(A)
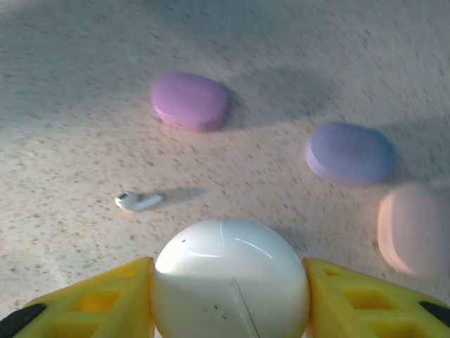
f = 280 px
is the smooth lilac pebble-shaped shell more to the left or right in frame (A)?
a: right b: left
a: right
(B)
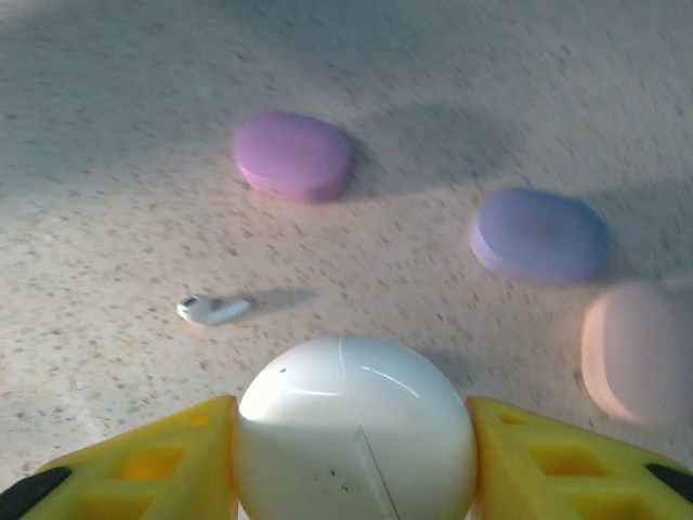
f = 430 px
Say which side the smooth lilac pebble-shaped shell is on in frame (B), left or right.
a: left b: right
b: right
